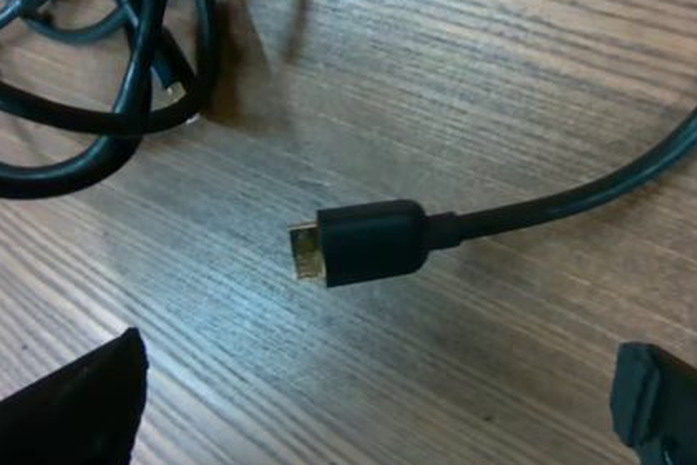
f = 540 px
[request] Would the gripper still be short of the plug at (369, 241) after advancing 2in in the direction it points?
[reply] No.
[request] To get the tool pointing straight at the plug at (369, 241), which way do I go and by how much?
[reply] Jog 0.2in left and 0.4in up.
